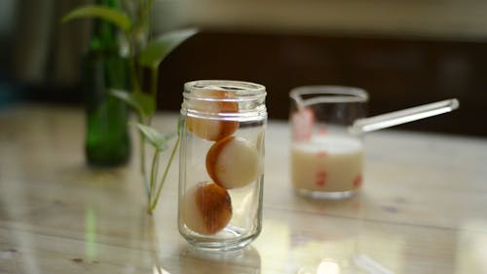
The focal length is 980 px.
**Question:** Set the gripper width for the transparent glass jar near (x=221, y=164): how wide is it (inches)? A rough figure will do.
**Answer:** 3 inches.

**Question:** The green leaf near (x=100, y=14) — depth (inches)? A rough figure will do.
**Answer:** 36 inches.

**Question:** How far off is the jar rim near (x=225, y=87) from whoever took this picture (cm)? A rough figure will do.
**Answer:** 81 centimetres.

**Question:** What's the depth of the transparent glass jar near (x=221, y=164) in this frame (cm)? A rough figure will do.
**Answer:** 78 centimetres.

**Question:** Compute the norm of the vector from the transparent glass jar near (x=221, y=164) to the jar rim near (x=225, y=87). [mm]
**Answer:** 68 millimetres.

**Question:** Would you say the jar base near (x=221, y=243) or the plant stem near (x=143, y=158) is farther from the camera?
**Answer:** The plant stem.

